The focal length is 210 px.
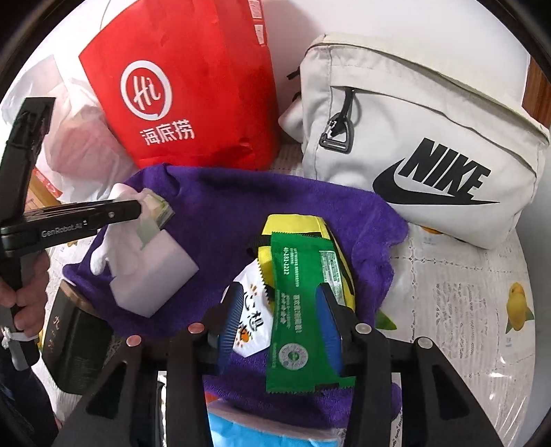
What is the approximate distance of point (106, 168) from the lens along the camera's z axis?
0.881ft

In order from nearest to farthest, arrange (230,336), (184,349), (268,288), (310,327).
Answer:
1. (184,349)
2. (230,336)
3. (310,327)
4. (268,288)

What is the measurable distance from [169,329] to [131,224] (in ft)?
0.359

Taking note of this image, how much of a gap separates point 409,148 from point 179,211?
0.884ft

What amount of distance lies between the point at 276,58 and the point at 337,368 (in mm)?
338

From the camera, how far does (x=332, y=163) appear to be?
0.199 m

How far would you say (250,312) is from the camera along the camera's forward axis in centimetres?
14.3

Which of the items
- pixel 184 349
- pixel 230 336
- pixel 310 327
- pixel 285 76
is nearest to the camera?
pixel 184 349

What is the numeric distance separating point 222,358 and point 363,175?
0.612 ft

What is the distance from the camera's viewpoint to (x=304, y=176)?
0.245 metres

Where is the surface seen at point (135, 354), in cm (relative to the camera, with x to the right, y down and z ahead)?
(-5.3, 4.8, 5.5)

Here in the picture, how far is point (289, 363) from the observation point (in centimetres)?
10.0

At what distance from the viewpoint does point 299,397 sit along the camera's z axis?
106 mm

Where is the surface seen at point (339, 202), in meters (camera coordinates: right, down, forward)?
(0.063, -0.021, 0.203)

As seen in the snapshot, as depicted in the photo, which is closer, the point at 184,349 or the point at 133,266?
the point at 184,349

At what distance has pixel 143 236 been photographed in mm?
177

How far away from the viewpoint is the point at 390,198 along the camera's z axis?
0.605ft

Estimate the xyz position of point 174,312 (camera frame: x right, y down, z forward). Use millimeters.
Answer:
(-100, 85, 179)

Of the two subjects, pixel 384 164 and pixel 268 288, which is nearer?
pixel 268 288

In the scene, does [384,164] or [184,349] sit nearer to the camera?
[184,349]

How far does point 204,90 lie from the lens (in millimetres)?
173

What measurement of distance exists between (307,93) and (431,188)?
155mm

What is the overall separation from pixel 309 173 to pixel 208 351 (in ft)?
0.664
